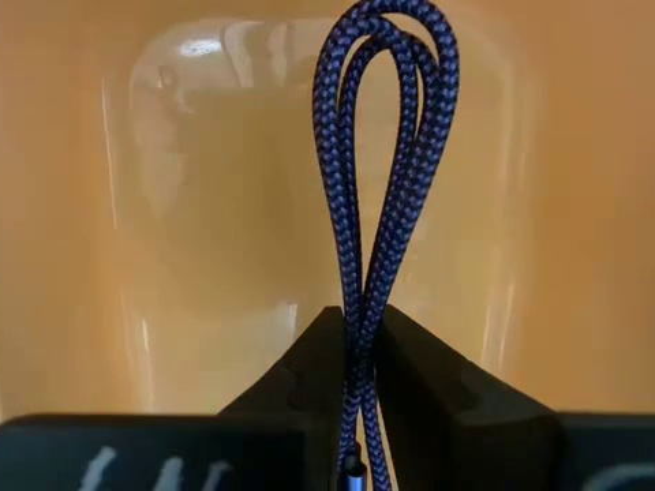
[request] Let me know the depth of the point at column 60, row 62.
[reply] The camera is 93 mm from the point at column 60, row 62.
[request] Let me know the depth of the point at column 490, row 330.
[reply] The camera is 144 mm from the point at column 490, row 330.
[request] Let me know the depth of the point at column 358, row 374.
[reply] The camera is 95 mm from the point at column 358, row 374.
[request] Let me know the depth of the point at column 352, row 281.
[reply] The camera is 95 mm from the point at column 352, row 281.
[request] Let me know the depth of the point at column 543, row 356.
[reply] The camera is 132 mm from the point at column 543, row 356.
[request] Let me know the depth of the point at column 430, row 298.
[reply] The camera is 138 mm from the point at column 430, row 298.
